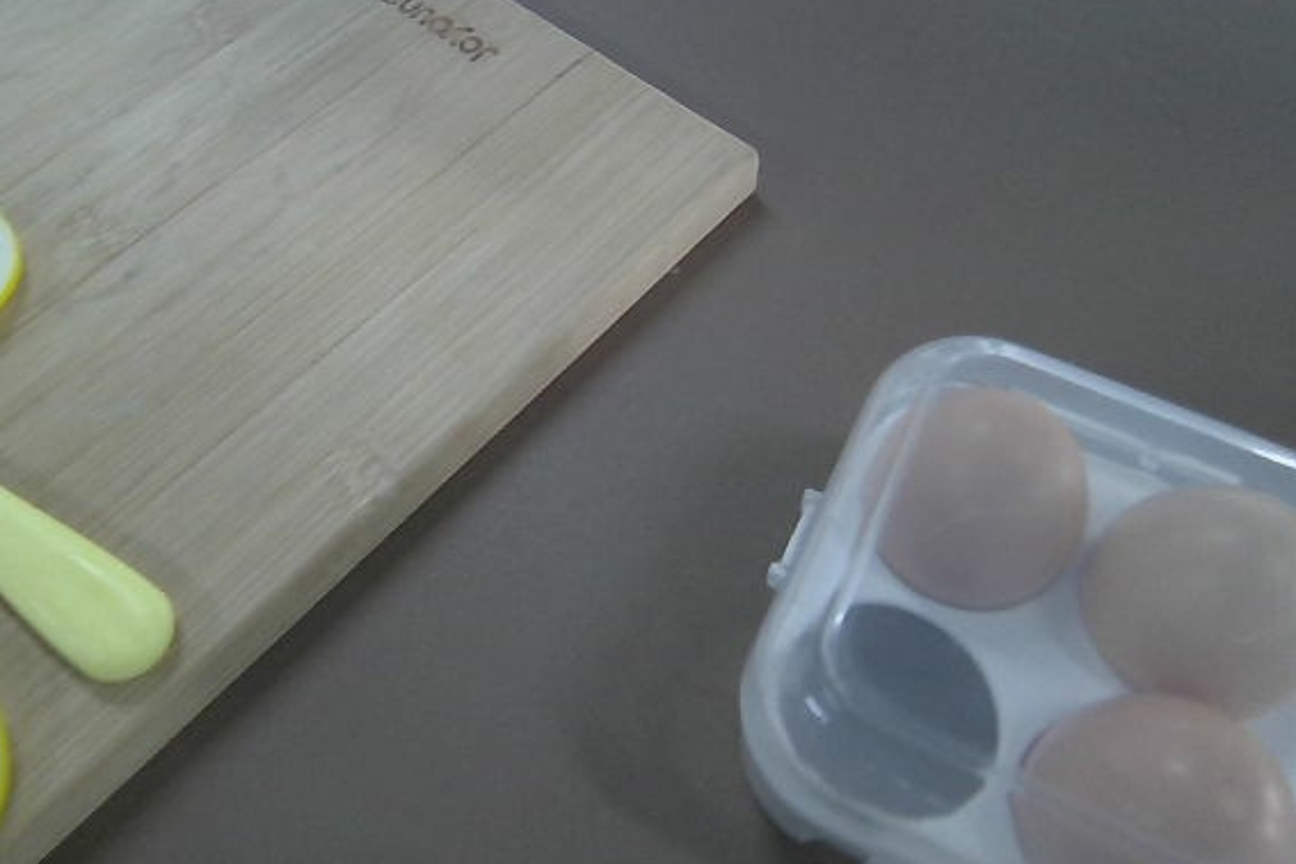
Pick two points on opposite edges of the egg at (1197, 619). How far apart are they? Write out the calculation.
Real size ≈ 4.1 cm
Opposite edges: (1197, 488), (1197, 698)
Size in pixels = 698 − 488 = 210 px
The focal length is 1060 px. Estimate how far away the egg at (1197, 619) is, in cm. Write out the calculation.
Distance from the camera = focal length × real size ÷ size in pixels = 1060 × 4.1 ÷ 210 = 20.7 cm
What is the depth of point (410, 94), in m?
0.317
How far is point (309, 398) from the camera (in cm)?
26.3
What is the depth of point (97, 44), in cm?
33.4
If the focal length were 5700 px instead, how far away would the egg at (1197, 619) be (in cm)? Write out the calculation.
Distance from the camera = focal length × real size ÷ size in pixels = 5700 × 4.1 ÷ 210 = 111.3 cm
